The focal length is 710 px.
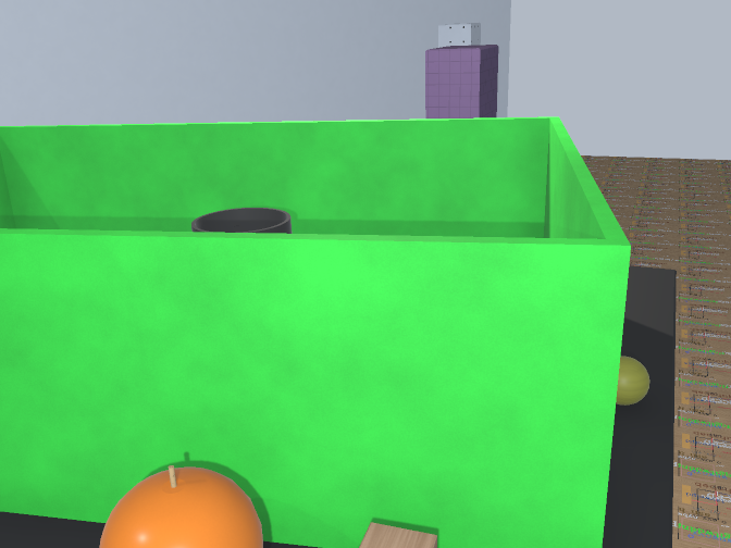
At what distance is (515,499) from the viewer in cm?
34.0

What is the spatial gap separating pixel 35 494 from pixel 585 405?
1.000 feet

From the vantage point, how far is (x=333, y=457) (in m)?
0.351

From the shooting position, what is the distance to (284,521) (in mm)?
370

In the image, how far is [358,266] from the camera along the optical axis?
1.031 feet

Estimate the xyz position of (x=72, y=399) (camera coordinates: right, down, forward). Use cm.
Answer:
(-15.5, 6.6, 36.9)

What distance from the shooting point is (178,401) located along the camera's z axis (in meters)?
0.357

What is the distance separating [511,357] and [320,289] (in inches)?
3.58

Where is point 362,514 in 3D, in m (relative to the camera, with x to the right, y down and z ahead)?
(-0.001, 0.123, 0.360)

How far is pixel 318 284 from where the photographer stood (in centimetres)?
32.1

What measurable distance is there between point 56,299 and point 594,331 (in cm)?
25.7

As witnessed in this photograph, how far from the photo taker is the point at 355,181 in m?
0.706

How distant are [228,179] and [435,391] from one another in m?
0.464

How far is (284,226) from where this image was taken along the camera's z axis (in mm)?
589

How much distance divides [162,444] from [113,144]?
464mm

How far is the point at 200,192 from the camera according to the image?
29.16 inches

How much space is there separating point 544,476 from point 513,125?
406 mm

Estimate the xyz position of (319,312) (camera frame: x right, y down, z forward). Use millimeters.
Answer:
(-21, 18, 325)
